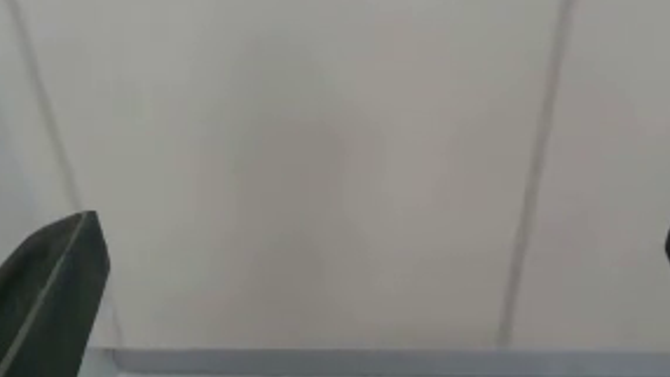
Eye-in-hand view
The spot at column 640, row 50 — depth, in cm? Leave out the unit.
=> 57.0
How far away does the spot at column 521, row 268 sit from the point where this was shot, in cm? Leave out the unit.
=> 70.3
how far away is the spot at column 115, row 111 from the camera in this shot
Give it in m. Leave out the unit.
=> 0.605
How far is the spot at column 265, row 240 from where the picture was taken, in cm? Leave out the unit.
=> 68.1
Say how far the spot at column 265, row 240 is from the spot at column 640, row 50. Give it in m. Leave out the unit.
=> 0.338
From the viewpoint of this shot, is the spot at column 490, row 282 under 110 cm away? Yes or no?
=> yes
